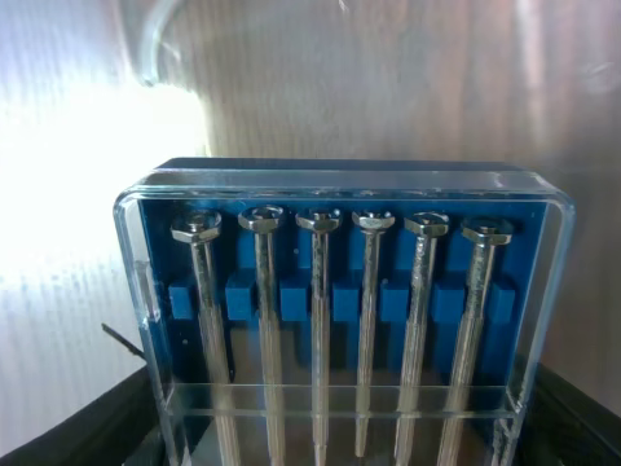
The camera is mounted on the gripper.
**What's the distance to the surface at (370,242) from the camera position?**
About 7.2 cm.

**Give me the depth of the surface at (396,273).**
About 7.6 cm.

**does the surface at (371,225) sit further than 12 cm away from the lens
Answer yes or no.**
No.

